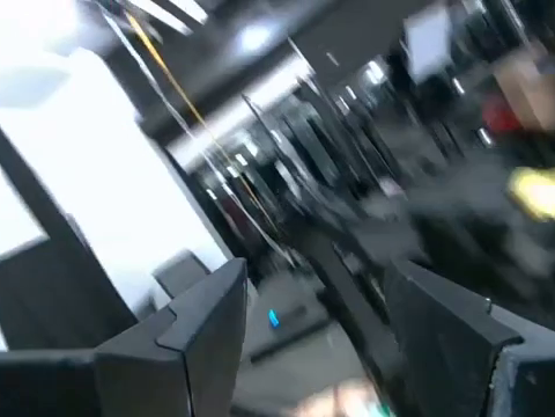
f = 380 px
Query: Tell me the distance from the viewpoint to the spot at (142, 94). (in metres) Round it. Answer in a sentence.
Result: The distance between the lens and the spot at (142, 94) is 3.4 m.
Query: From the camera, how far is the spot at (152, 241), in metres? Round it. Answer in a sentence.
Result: The scene depth at the spot at (152, 241) is 3.3 m.
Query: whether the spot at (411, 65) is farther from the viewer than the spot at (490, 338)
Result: Yes
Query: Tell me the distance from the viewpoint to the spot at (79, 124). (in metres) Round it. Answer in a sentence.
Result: The camera sees the spot at (79, 124) at a depth of 3.2 m.
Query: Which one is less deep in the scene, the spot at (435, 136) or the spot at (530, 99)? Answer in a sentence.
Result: Out of the spot at (435, 136) and the spot at (530, 99), closest to the camera is the spot at (530, 99).
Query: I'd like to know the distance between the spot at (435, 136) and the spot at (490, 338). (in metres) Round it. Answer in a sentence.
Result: The distance from the spot at (435, 136) to the spot at (490, 338) is 3.5 m.
